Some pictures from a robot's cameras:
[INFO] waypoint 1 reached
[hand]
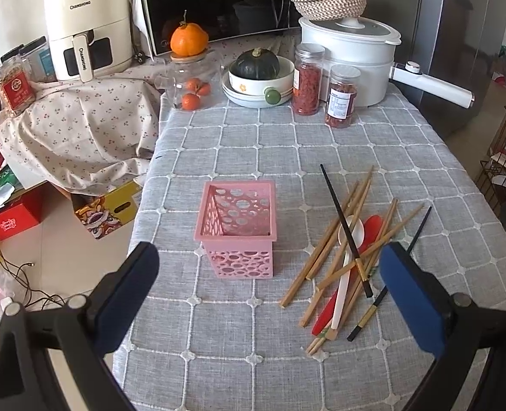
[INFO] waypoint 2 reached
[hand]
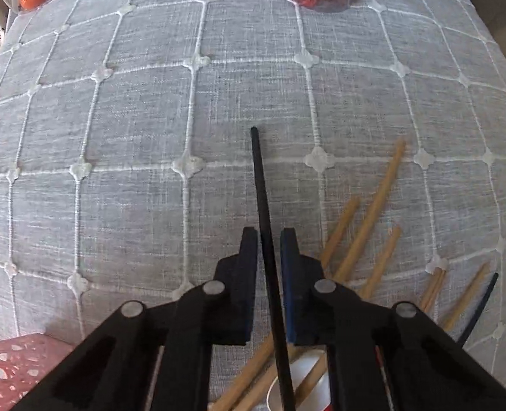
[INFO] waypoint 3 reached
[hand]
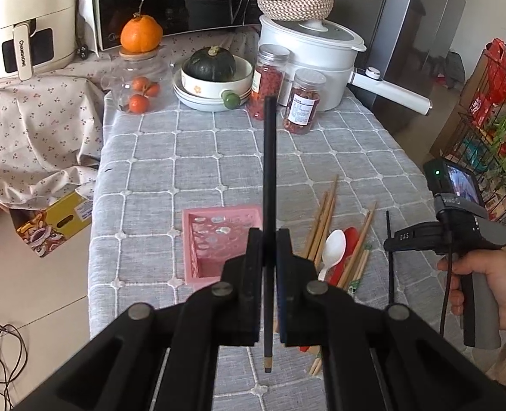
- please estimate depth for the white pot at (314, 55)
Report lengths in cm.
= 42.1
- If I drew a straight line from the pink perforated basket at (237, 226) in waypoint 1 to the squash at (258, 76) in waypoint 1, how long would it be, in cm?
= 33.6
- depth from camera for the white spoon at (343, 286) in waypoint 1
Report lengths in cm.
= 28.1
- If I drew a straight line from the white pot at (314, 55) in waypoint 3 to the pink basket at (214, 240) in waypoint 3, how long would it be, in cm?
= 37.4
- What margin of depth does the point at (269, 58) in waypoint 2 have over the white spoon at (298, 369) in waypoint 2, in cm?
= 3.4
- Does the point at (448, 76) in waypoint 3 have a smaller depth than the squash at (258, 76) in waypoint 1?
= no
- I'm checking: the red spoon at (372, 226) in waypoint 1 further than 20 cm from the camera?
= yes
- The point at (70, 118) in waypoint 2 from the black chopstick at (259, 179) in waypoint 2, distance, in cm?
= 13.6
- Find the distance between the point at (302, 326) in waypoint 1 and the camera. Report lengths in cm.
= 27.0
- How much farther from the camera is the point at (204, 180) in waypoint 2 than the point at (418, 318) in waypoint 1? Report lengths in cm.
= 6.6
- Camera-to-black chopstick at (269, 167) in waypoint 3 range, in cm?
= 12.2
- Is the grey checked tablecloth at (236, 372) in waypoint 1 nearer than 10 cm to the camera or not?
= no
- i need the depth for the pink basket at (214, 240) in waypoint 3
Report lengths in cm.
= 28.4
